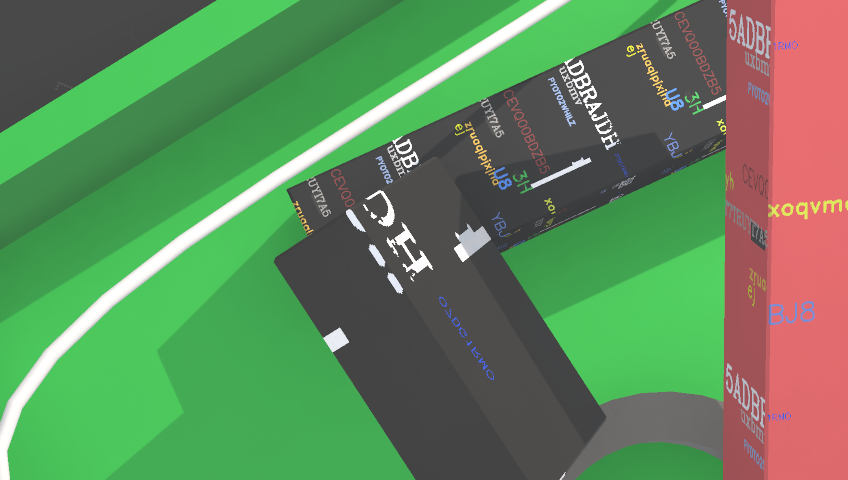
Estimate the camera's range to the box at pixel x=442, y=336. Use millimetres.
512

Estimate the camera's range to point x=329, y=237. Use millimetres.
511

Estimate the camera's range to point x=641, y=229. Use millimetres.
626

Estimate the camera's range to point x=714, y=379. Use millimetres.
620

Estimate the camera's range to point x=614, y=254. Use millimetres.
625

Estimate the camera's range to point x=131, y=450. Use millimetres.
618

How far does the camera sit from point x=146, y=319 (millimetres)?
623

